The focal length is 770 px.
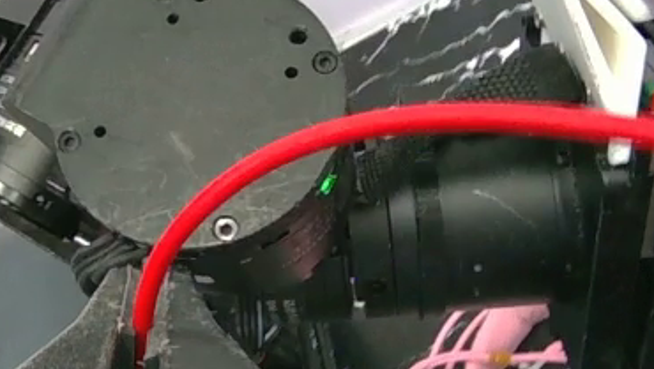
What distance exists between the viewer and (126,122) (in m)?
0.142

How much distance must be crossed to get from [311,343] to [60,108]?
1.690ft

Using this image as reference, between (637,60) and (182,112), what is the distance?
0.298ft

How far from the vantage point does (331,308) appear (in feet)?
0.714

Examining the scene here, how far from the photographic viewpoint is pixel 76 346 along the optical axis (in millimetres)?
93

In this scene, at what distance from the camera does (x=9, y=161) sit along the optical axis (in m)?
0.216

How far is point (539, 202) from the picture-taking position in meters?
0.203

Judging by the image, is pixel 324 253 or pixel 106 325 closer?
pixel 106 325

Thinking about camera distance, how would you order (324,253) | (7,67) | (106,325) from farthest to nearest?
(7,67)
(324,253)
(106,325)

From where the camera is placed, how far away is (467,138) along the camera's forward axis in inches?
8.25

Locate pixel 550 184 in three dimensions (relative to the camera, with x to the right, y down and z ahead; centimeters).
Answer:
(5.4, 0.0, 20.3)

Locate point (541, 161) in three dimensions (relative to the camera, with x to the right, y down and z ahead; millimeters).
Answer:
(53, -6, 205)

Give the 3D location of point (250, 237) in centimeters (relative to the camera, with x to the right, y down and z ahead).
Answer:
(-1.4, 1.0, 14.0)

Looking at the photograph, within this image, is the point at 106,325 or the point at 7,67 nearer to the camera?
the point at 106,325

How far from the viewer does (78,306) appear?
0.786 metres

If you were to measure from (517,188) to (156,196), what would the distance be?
4.01 inches

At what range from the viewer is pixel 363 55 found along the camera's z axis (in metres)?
0.772

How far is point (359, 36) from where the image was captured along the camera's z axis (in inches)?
30.97

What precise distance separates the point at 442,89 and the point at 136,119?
22.95 inches

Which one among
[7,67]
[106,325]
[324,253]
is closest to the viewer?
[106,325]

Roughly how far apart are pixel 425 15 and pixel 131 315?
686mm

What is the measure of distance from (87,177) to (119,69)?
2.2cm
